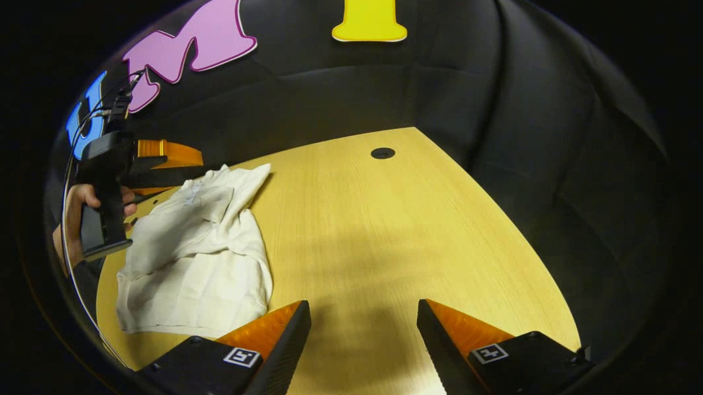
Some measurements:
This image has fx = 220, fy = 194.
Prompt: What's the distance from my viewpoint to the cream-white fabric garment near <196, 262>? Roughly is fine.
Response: 26 cm

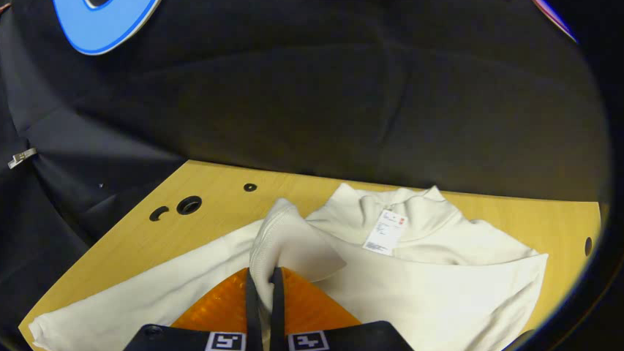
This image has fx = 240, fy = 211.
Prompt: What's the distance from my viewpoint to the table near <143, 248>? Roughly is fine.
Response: 30 cm

